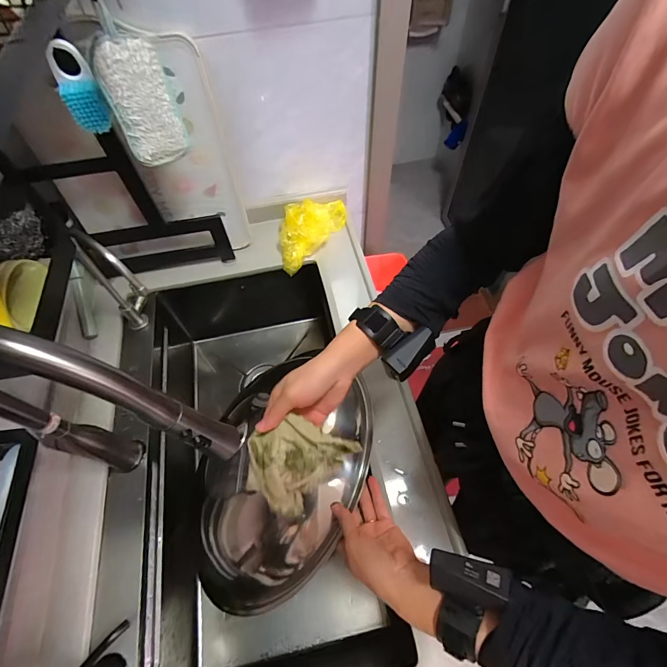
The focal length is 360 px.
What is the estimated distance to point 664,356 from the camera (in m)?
0.20

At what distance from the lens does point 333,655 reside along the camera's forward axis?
0.58 metres

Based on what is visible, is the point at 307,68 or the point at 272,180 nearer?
the point at 307,68

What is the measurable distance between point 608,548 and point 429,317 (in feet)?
0.85

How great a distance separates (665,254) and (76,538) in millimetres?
746

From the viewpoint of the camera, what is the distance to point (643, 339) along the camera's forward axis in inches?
8.31

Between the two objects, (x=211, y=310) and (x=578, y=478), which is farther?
(x=211, y=310)

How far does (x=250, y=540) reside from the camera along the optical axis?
0.54m

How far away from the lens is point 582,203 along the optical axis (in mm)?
253

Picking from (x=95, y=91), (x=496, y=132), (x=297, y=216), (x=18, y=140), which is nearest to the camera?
(x=95, y=91)

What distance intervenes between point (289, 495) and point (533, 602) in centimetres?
25.3

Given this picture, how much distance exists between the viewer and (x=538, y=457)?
0.984ft

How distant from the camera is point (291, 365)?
2.457 ft

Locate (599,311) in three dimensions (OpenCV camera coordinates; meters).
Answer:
(0.173, -0.014, 0.235)

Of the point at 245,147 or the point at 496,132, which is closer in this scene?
the point at 245,147

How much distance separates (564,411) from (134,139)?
0.58 meters

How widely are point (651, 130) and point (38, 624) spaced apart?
0.78 m

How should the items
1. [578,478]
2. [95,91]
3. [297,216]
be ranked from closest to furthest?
1. [578,478]
2. [95,91]
3. [297,216]

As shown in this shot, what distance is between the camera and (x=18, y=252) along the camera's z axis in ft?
1.49

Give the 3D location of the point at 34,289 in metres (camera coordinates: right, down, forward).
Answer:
(-0.383, -0.056, 0.462)

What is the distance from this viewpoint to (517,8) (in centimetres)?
118.4

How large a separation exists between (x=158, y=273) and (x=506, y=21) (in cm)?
138.4

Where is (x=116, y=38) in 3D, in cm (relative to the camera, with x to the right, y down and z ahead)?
(-24.8, -33.8, 41.3)
